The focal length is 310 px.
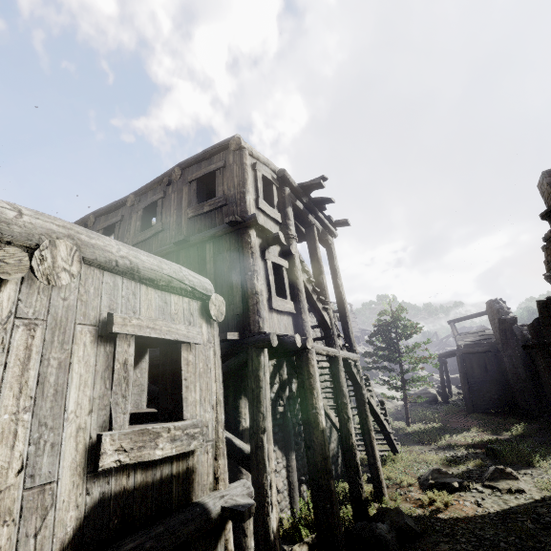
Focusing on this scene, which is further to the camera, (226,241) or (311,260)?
(311,260)

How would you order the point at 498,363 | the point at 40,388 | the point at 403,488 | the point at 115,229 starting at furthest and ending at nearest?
the point at 498,363 → the point at 403,488 → the point at 115,229 → the point at 40,388

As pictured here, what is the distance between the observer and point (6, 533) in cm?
213

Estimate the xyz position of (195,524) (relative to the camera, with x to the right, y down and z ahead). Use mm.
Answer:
(-866, 2679, 3336)

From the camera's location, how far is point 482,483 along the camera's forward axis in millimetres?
11095

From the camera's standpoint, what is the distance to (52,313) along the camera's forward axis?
272cm

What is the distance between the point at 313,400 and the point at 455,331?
27.5m

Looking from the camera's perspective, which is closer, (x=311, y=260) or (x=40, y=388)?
(x=40, y=388)

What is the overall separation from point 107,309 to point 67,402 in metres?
0.91

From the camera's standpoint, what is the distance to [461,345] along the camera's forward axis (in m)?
26.9

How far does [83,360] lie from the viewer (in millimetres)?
2863

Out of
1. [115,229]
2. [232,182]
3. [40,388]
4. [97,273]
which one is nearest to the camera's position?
[40,388]

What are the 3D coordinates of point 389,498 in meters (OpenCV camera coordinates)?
(3.92, 7.68, 10.67)

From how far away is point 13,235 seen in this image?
258 cm

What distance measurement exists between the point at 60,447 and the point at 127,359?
88 cm

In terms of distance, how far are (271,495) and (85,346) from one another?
14.0ft

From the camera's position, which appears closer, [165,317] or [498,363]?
[165,317]

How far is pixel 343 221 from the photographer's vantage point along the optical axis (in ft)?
41.9

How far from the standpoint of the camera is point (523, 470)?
12159 millimetres

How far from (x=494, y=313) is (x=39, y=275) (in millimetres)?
28365

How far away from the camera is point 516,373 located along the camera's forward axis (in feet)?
72.0

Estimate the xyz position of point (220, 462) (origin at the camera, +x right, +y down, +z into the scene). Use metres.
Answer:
(-0.72, 2.43, 4.01)

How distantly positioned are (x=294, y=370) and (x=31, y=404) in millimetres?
10146
